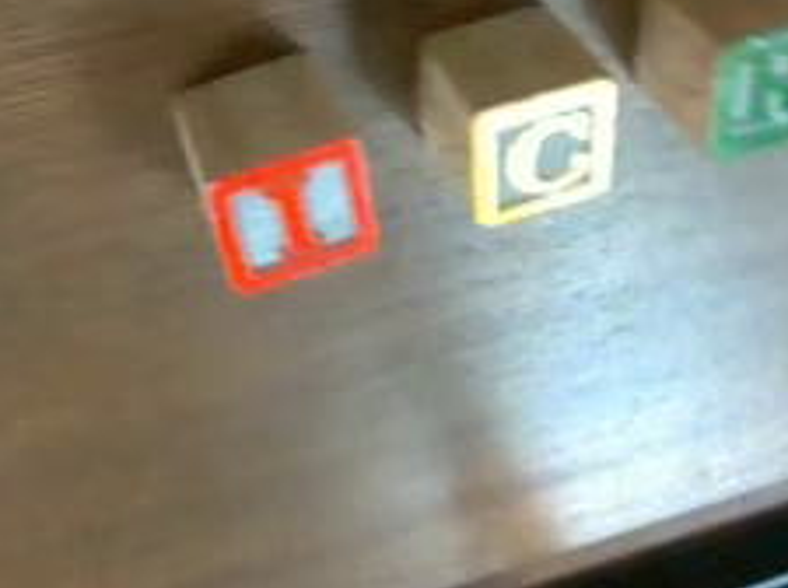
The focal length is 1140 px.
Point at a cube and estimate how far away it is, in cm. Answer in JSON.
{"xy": [520, 92], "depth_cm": 21.6}
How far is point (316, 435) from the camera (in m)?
0.304
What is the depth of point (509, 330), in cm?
30.0
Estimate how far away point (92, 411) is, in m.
0.274
